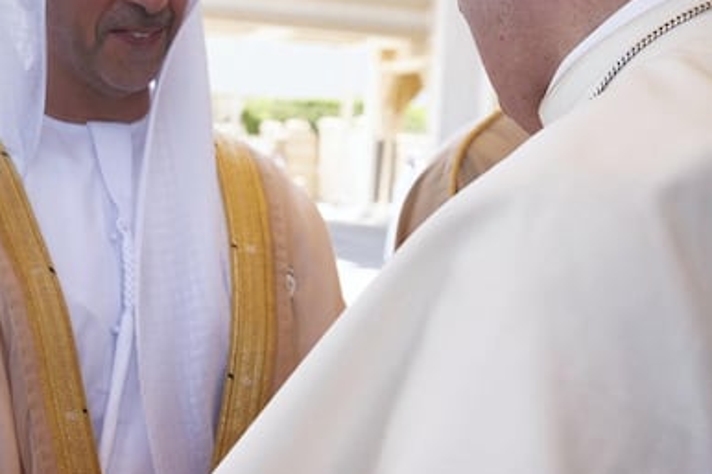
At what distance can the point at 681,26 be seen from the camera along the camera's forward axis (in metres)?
1.05

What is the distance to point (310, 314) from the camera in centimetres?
207

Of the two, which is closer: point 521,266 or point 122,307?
point 521,266

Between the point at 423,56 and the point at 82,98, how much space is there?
71.1 ft

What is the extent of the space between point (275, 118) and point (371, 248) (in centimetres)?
1911

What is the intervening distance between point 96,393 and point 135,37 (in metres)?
0.54

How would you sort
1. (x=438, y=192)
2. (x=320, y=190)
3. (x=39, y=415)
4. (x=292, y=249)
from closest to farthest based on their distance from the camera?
(x=39, y=415), (x=292, y=249), (x=438, y=192), (x=320, y=190)

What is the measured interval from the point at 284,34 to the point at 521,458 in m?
24.3

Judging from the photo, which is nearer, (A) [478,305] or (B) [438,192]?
(A) [478,305]

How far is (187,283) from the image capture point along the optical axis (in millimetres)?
1972

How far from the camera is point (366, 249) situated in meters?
17.2

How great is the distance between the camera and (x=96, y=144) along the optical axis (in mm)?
2086

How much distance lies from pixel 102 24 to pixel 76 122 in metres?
0.16

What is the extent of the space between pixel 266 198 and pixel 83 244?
0.30m

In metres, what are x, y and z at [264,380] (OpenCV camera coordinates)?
(-0.13, 0.20, 1.94)

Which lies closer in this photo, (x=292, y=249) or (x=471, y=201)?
(x=471, y=201)

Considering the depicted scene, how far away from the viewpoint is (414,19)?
75.5 ft

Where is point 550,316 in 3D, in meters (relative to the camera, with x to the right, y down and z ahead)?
(0.12, 0.05, 0.85)

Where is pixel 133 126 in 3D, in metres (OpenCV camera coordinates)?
(-0.34, -0.17, 2.13)

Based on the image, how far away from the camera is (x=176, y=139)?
2.10m

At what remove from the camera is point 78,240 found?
6.57 feet

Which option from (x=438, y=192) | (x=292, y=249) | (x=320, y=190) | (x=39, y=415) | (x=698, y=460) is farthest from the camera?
(x=320, y=190)

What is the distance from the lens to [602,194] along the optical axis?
88 cm
